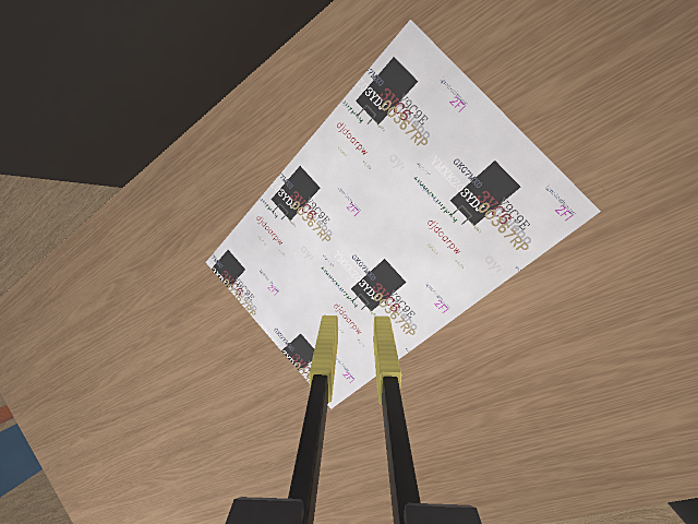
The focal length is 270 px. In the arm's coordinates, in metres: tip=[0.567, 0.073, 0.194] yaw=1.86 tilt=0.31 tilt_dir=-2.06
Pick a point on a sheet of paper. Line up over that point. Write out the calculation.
Sheet of paper: pixel (396, 214)
Going straight down, the gripper lands at: (384, 280)
Gap right in the picture ≈ 0.008 m
Gap up in the picture ≈ 0.060 m
Picture right, in the arm's axes = (cos(yaw), sin(yaw)) = (cos(1.86), sin(1.86)) = (-0.285, 0.958)
Picture up, in the arm's axes = (-sin(yaw), cos(yaw)) = (-0.958, -0.285)
Move = gap right * picture right + gap up * picture up = 0.008 * (-0.285, 0.958) + 0.060 * (-0.958, -0.285) = (-0.060, -0.009) m
Goal = tip + move = (0.567, 0.073) + (-0.060, -0.009) = (0.507, 0.064) m
Distance to move = sqrt((-0.060)^2 + (-0.009)^2) = 0.061 m
Lined up before moving (within 0.02 m)? 0.061 >= 0.02, so no
